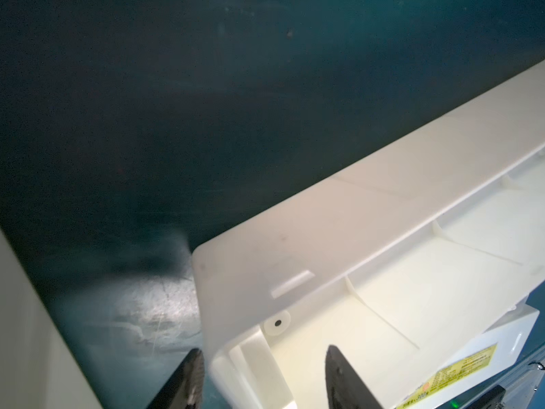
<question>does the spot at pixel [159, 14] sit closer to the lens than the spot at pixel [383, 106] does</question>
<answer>yes</answer>
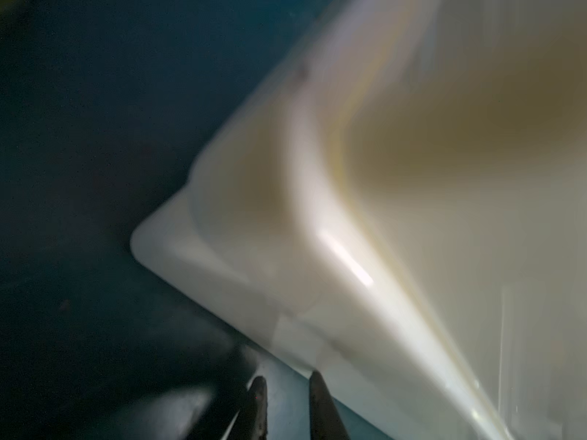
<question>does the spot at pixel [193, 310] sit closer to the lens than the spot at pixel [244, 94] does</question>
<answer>yes</answer>
